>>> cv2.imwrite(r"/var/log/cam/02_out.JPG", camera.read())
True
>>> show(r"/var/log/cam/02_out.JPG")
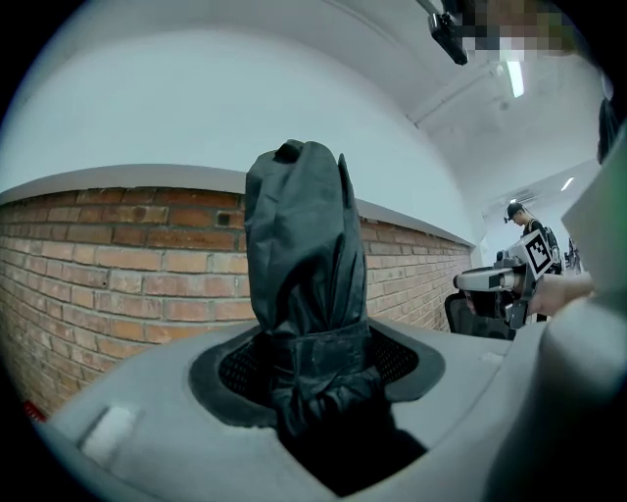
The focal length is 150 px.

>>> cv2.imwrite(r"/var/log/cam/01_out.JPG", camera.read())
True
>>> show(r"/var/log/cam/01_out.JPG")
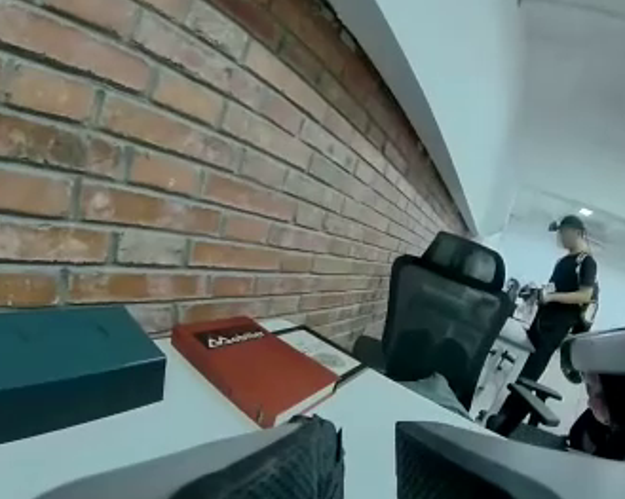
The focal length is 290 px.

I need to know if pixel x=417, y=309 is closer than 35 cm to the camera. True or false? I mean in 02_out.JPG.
False
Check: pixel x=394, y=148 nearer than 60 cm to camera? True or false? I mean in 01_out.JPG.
False
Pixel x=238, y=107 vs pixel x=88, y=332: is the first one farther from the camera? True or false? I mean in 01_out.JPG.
True
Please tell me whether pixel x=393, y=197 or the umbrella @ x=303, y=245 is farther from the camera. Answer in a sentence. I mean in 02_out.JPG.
Pixel x=393, y=197 is the more distant one.
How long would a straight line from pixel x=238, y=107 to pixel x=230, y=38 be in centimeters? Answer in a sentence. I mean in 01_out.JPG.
The distance is about 11.2 cm.
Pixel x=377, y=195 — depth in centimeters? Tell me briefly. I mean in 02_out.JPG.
Around 45.5 cm.
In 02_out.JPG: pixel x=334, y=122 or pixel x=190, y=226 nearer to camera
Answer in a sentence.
Pixel x=190, y=226 is nearer.
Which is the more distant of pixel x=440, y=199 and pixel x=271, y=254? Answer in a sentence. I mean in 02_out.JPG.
My answer is pixel x=440, y=199.
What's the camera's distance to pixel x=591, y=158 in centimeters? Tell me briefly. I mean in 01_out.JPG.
Close to 205.8 cm.
